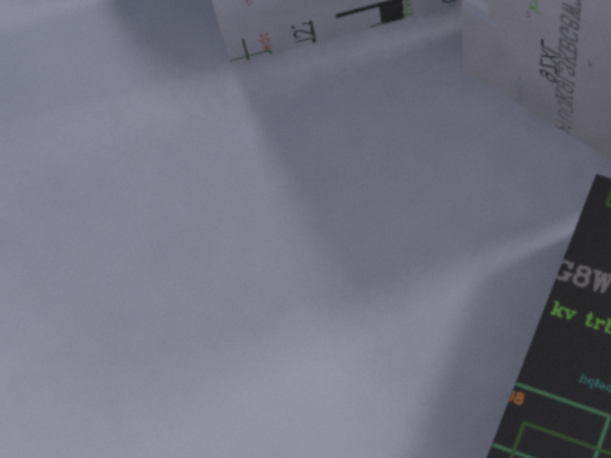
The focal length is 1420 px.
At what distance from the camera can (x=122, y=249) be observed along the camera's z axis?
558mm

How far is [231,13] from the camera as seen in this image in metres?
0.562

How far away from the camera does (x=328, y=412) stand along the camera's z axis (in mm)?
516

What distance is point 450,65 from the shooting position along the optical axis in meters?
0.579

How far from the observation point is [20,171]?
58.0cm

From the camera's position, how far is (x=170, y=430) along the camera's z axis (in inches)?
20.50

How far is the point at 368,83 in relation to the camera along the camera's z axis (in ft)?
1.903

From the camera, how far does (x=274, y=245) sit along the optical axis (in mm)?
551

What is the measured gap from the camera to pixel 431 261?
540mm

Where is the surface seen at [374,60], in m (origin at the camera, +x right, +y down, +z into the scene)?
(0.028, -0.069, 0.585)
